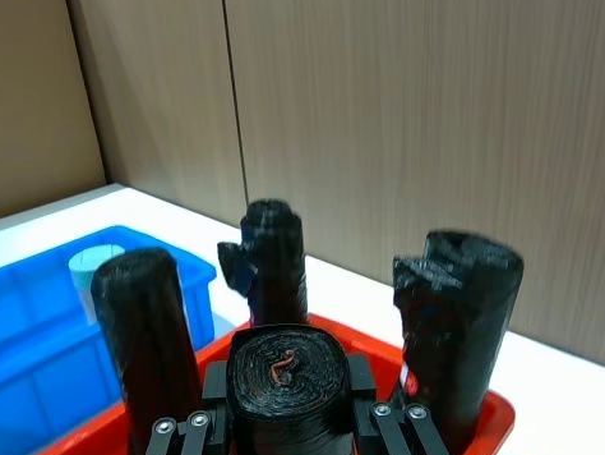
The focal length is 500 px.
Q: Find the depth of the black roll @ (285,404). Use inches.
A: 5.5
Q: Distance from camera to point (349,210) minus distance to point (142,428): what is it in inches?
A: 11.1
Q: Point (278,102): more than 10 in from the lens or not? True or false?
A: true
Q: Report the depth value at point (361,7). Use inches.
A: 17.5
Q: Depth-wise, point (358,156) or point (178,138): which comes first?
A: point (358,156)
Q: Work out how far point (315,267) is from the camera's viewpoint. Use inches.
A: 23.1
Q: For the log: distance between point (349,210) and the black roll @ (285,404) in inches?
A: 16.1
